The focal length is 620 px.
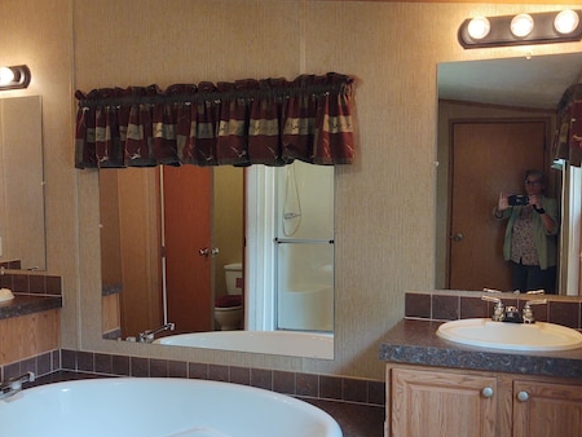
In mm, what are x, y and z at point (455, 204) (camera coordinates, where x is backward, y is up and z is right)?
(-2548, 54, 668)

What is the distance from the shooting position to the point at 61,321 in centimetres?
313

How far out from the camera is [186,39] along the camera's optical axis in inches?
113

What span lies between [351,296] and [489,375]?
0.78 metres

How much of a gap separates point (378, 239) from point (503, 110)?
2.31ft

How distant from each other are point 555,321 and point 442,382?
0.65 meters

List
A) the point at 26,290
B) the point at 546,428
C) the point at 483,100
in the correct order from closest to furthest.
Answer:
the point at 546,428
the point at 483,100
the point at 26,290

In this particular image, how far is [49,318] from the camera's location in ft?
10.1

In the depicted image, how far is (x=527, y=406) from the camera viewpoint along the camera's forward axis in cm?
194

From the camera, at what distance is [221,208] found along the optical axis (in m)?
2.87

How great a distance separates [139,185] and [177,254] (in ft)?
1.28

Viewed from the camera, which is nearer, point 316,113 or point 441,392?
point 441,392

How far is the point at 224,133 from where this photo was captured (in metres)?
2.74

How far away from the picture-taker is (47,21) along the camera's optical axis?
3.11 metres

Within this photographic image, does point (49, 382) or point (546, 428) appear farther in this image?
point (49, 382)

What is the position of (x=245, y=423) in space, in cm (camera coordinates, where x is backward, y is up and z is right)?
(-257, -86, -19)

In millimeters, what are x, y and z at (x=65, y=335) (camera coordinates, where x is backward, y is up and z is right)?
(-3123, -598, -1153)

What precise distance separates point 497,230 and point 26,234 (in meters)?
2.31

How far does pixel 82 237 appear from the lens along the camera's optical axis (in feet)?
10.1

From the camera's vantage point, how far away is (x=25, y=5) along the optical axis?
3.15 metres

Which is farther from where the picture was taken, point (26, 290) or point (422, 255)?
point (26, 290)

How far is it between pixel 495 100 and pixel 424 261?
69cm

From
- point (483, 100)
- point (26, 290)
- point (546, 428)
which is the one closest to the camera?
point (546, 428)
